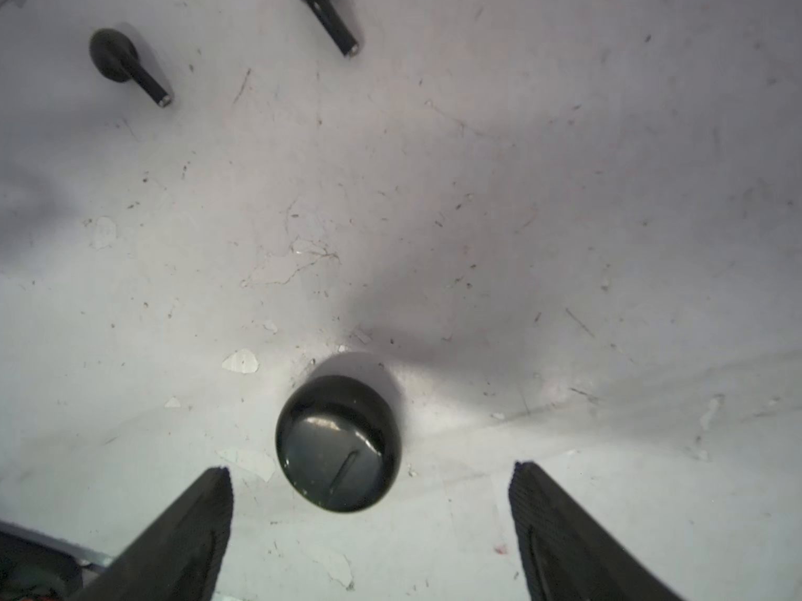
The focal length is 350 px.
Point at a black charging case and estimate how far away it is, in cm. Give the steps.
Pixel: (338, 444)
Opposite edges: (280, 411), (397, 474)
Size in the image = √((397 - 280)² + (474 - 411)²) = 133 px
Real size ≈ 4.8 cm
Distance = focal length × real size / size in the image = 350 × 4.8 / 133 = 12.6 cm
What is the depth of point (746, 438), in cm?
11.2
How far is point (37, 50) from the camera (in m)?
0.151
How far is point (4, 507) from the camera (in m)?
0.220
